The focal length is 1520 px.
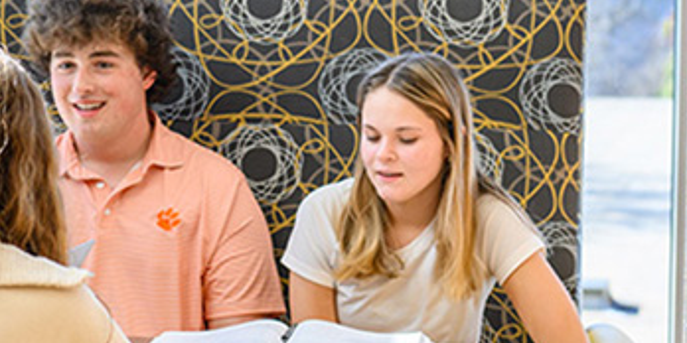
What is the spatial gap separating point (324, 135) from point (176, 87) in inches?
11.3

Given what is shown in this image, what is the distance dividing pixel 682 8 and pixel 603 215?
1.55ft

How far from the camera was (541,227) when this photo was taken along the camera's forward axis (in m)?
2.73

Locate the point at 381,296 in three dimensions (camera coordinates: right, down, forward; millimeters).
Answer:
(62, 203, 2471)

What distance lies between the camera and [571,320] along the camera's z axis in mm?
2362

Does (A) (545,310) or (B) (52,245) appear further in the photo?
(A) (545,310)

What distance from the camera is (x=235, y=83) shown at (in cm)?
278

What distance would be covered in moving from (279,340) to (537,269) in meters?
0.47

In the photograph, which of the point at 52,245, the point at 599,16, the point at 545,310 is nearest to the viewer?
the point at 52,245

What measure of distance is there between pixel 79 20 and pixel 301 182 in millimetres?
497

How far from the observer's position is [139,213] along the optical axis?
266cm

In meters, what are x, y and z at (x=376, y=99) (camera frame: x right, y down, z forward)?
(0.05, -0.11, 2.41)

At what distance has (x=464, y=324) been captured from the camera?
244 centimetres

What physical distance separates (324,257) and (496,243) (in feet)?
0.95

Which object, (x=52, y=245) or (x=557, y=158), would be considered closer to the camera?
(x=52, y=245)

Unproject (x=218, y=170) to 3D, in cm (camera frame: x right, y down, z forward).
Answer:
(-22, 0, 268)

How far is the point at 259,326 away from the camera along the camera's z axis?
2.20 meters

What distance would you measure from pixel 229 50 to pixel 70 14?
1.07 feet

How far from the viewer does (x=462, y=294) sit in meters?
2.39

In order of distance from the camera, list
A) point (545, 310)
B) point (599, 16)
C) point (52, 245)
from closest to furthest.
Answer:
point (52, 245) < point (545, 310) < point (599, 16)

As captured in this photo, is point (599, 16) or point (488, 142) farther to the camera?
point (599, 16)

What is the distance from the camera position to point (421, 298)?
8.03 ft

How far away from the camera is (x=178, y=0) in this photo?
9.20ft
